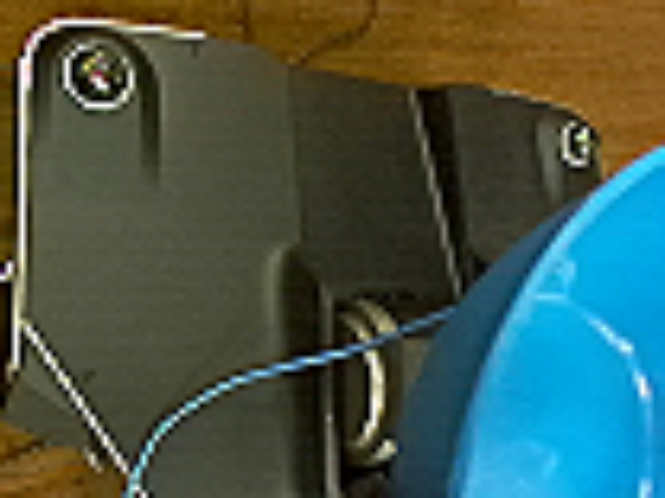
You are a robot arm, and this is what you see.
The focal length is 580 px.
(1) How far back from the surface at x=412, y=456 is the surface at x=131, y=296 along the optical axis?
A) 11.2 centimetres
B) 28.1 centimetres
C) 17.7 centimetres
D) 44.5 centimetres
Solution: B)
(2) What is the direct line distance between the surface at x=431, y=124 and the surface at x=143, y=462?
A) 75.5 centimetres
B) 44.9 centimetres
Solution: B)
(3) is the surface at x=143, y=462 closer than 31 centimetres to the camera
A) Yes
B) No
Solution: B)
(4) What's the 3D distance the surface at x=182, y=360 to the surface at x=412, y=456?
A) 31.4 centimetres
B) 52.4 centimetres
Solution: A)
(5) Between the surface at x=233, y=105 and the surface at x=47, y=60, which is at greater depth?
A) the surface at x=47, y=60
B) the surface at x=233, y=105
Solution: B)
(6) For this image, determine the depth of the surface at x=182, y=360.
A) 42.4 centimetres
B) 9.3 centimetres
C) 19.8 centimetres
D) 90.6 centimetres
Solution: A)
